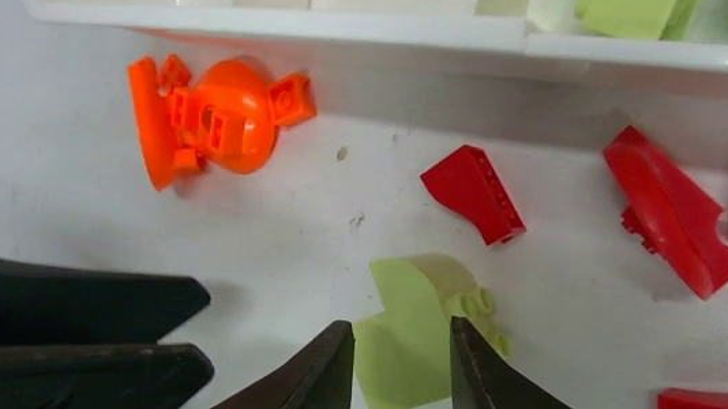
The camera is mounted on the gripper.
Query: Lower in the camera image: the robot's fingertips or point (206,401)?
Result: point (206,401)
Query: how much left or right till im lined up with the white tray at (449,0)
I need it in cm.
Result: right 1.6cm
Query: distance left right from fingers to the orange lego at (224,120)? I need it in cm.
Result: left 7.0cm
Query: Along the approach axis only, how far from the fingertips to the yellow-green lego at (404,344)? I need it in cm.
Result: 0.5cm
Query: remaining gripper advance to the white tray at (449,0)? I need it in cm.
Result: 10.1cm
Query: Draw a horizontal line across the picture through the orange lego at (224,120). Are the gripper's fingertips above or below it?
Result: below
